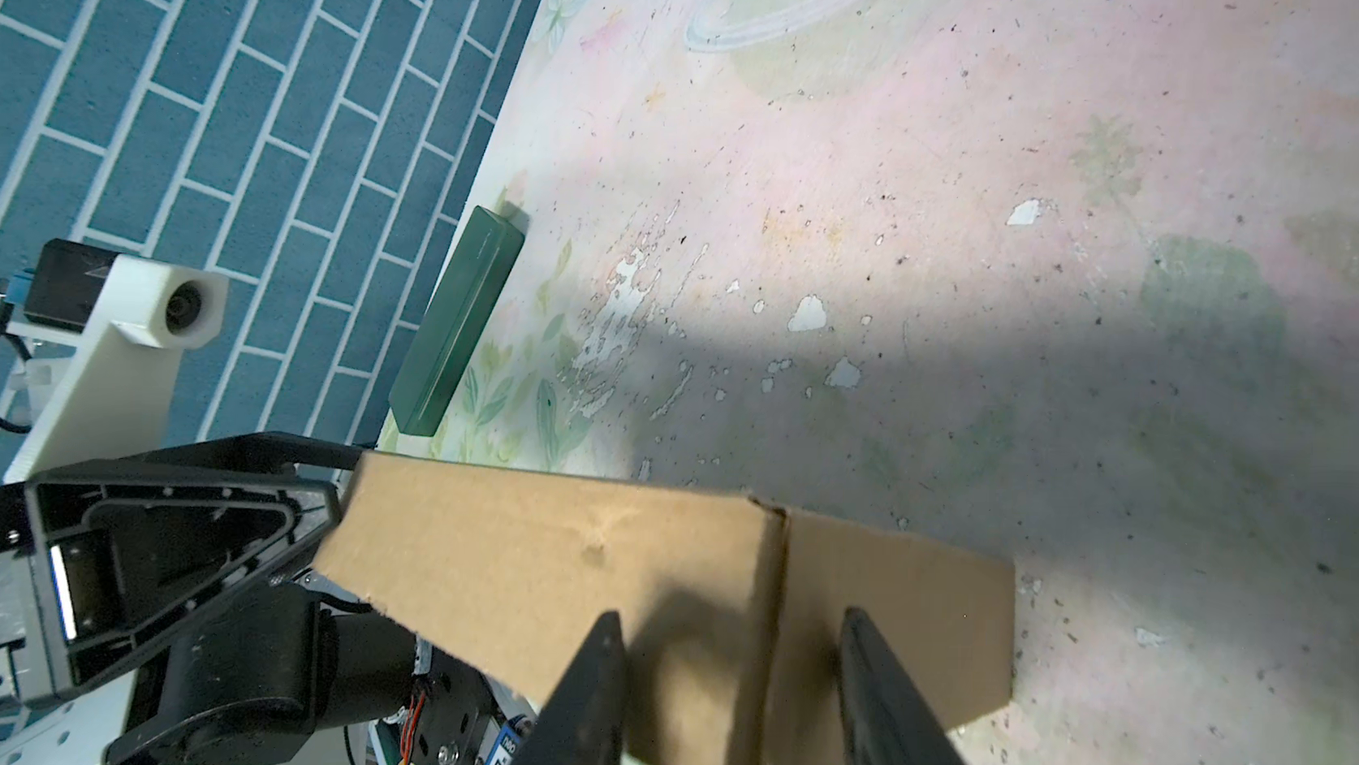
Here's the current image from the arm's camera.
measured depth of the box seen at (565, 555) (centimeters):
11.8
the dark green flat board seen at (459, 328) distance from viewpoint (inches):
19.1
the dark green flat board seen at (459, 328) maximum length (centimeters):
20.2
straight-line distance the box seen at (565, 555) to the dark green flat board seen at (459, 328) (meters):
0.420
